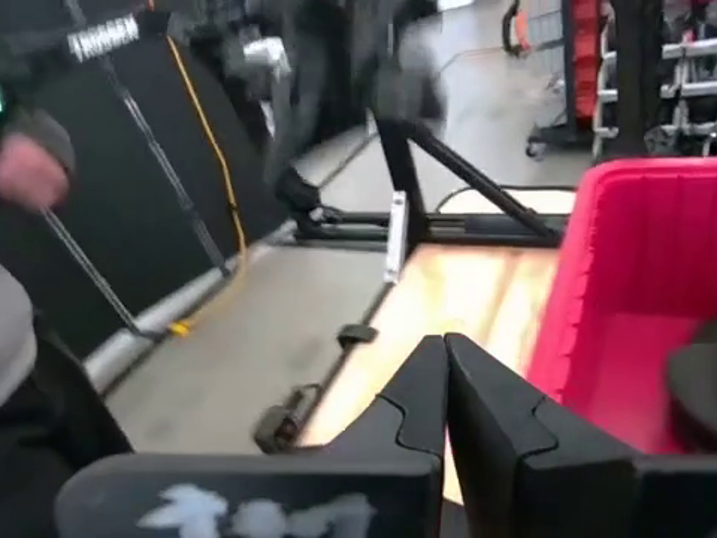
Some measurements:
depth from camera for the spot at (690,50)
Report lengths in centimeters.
182.9 cm
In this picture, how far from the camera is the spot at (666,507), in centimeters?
3.3 cm
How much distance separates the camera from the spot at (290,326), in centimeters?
228.9 cm
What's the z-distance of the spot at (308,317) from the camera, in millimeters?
2301 mm
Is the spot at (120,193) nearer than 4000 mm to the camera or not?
Yes
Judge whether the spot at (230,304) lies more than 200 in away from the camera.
No
